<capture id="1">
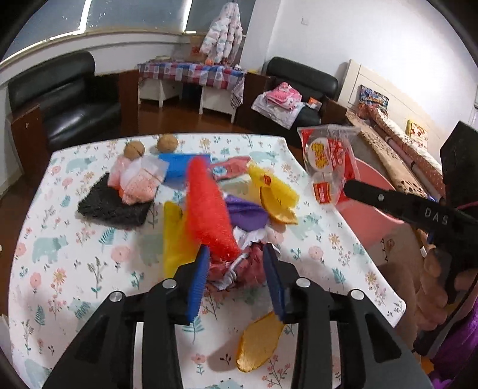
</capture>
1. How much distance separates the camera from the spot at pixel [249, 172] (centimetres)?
24.0
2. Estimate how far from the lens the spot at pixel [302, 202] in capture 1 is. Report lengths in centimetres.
27.9
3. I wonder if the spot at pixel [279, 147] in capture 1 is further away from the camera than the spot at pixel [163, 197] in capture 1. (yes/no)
Yes
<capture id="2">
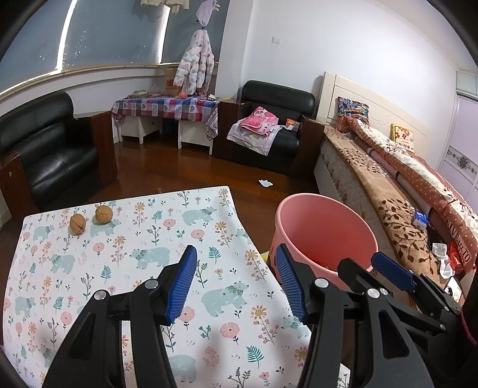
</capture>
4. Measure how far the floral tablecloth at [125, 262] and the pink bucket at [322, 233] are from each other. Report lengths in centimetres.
42.7
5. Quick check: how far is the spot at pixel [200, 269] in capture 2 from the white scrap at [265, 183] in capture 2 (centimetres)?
124.5
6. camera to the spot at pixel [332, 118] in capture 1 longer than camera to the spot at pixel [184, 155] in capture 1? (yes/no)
Yes
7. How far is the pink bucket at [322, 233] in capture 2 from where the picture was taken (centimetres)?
42.3
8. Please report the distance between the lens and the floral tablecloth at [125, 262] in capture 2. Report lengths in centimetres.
23.0
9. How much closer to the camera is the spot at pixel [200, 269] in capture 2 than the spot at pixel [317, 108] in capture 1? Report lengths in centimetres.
120.0
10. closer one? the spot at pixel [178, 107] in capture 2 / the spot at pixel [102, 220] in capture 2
spot at pixel [102, 220] in capture 2
